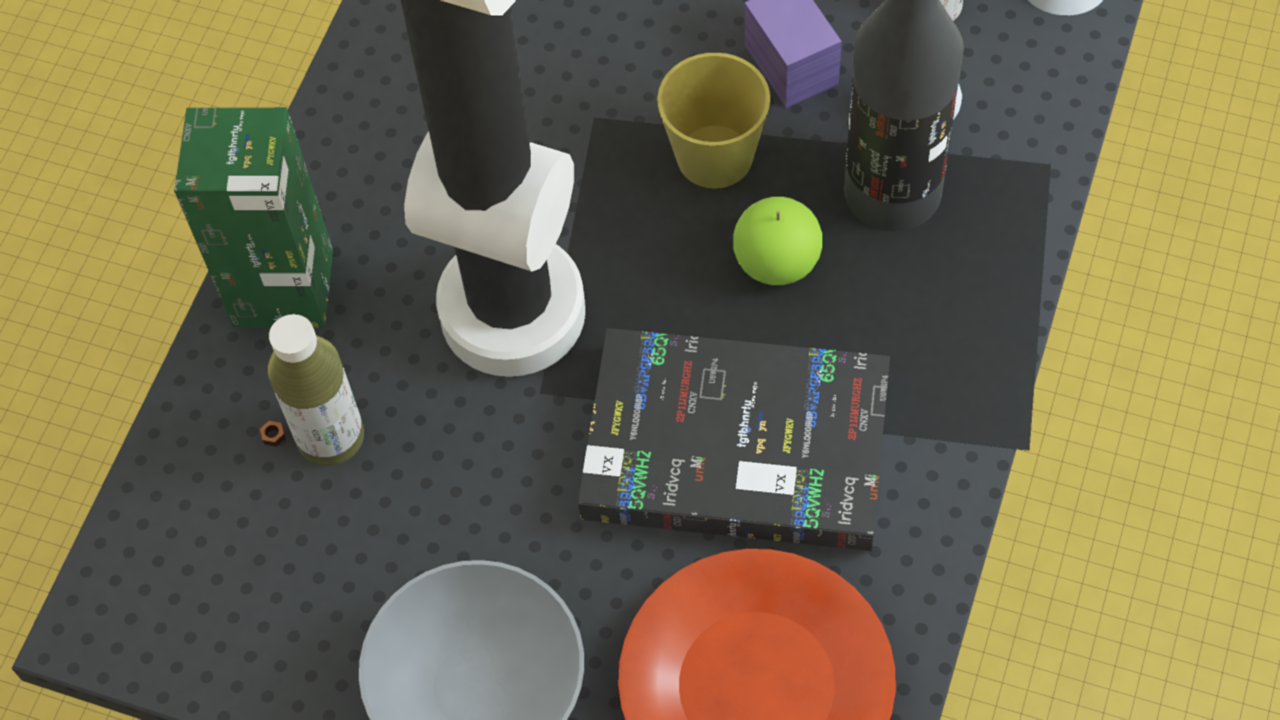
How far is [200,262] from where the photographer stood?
2.77m

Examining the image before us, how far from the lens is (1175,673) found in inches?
96.78

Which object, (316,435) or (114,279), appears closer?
(316,435)

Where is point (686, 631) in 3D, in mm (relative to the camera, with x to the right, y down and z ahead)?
(32, 190, 1500)

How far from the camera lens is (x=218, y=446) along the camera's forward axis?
1592 mm

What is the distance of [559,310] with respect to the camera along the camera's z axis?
159.4 cm

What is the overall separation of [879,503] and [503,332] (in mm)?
303

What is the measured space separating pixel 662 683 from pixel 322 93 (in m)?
0.58

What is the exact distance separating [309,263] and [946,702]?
1.16 m

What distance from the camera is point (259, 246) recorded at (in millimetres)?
1532

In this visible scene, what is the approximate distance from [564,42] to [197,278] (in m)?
1.14

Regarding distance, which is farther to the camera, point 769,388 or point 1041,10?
point 1041,10

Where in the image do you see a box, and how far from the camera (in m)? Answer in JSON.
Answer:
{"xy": [254, 214], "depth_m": 1.494}

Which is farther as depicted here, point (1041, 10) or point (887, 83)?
point (1041, 10)

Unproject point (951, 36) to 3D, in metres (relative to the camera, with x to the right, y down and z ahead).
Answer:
(0.215, -0.224, 1.485)

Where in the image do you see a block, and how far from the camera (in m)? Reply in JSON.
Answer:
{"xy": [792, 47], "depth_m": 1.671}

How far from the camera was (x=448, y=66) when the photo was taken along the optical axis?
4.280ft

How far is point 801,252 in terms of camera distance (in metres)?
1.59

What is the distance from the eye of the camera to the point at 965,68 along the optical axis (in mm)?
1724
